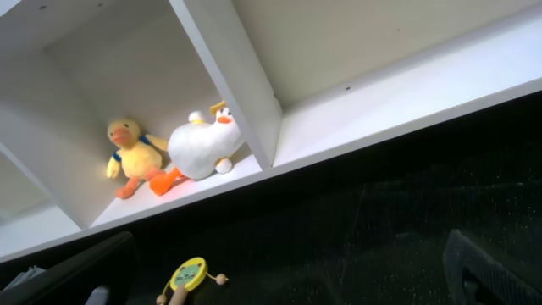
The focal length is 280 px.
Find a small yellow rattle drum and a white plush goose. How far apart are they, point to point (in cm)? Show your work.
Small yellow rattle drum: at (188, 275), depth ≈ 34.8 cm
White plush goose: at (201, 146), depth ≈ 35.0 cm
Offset across the image ≈ 16.4 cm
Depth offset = 35.0 − 34.8 = 0.2 cm
Straight-line distance = √(offset across the image² + depth offset²) = √(16.4² + 0.2²) = 16.4 cm
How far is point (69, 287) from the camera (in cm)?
6.6
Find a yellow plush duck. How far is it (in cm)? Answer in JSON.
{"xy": [131, 157], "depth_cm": 46.3}
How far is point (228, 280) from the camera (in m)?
0.327
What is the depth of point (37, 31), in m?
0.371
